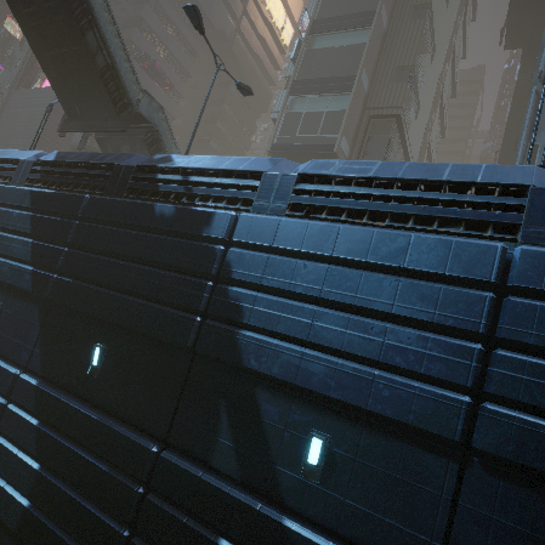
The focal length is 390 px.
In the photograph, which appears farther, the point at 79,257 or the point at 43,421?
the point at 79,257

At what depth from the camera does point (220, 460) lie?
824cm

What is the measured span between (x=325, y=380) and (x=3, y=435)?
10.3 metres

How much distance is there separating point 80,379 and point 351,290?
7986 mm

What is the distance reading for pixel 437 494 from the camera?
21.2ft

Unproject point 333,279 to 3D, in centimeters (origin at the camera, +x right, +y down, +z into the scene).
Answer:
(127, 17, 822)

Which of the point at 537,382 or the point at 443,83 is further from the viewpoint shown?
the point at 443,83

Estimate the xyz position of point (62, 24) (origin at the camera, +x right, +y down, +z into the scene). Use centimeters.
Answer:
(-918, -1076, 1724)

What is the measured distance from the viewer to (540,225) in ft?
24.0

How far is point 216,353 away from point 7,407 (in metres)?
7.43

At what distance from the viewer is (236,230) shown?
9725 mm

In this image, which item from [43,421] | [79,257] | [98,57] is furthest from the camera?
[98,57]

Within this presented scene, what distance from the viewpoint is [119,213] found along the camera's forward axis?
38.8 feet

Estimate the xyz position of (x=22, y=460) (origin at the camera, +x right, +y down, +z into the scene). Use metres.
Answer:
(-6.96, 5.24, 10.43)

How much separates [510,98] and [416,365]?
90.9 m

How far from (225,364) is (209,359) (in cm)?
46

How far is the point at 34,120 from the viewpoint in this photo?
1531 inches

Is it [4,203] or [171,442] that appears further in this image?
[4,203]

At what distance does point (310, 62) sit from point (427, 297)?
31880 mm

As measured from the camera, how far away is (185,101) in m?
60.9

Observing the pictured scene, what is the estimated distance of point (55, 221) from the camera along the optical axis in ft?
43.1

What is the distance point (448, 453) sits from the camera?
259 inches

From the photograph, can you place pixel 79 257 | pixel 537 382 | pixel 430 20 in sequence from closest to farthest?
pixel 537 382
pixel 79 257
pixel 430 20
